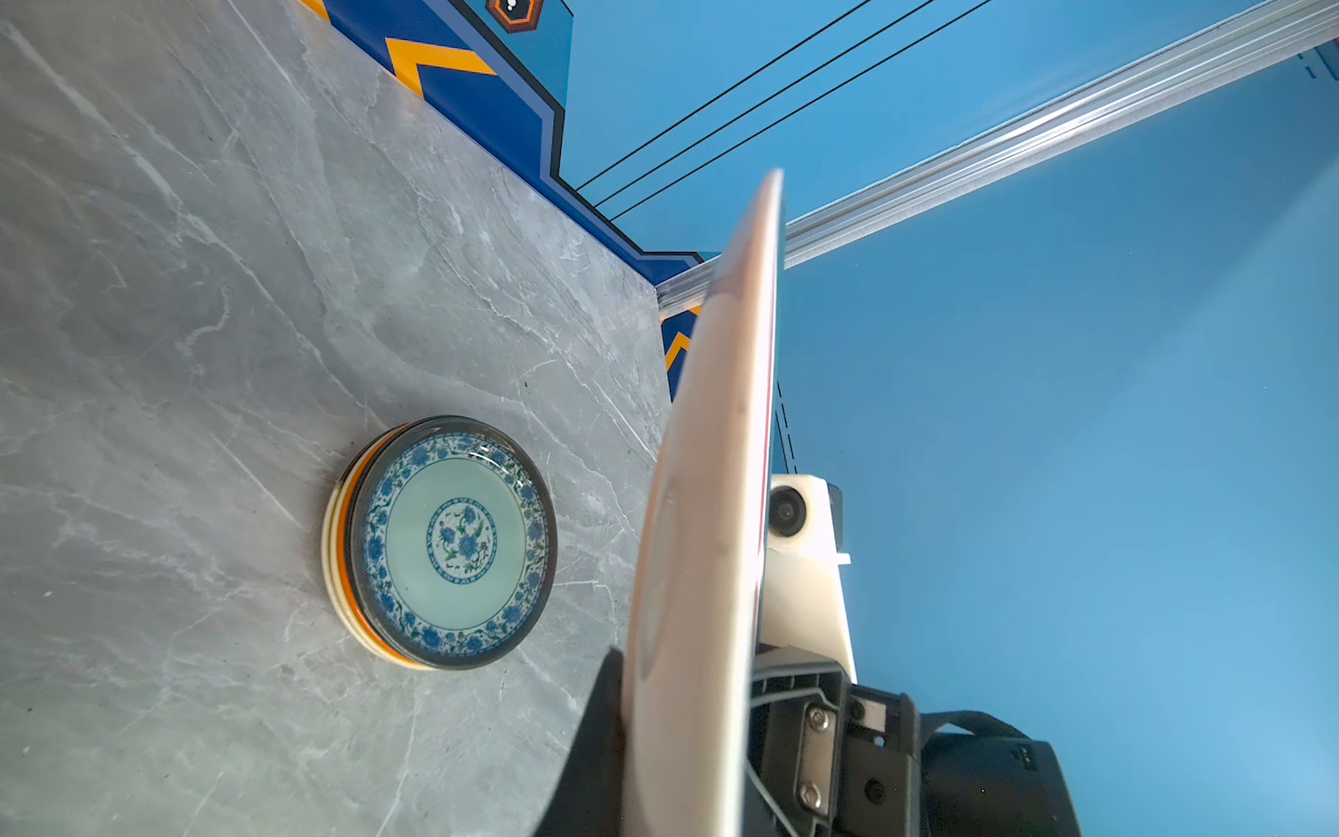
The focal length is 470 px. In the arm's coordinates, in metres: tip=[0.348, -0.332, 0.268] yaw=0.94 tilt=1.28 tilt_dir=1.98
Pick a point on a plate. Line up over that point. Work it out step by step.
Plate: at (453, 530)
Spot straight below the gripper: (150, 692)
Offset right in the image ~ 0.111 m
Offset up in the image ~ 0.089 m
Image right, in the arm's axes = (cos(yaw), sin(yaw)) = (cos(0.94), sin(0.94)) = (0.590, 0.808)
Image up, in the arm's axes = (-sin(yaw), cos(yaw)) = (-0.808, 0.590)
Move = offset right * image right + offset up * image up = 0.111 * (0.590, 0.808) + 0.089 * (-0.808, 0.590) = (-0.006, 0.142) m
Target = tip + move = (0.348, -0.332) + (-0.006, 0.142) = (0.342, -0.190) m
Length of the move = sqrt((-0.006)**2 + 0.142**2) = 0.142 m
Lined up before moving (within 0.02 m)? 0.142 >= 0.02, so no
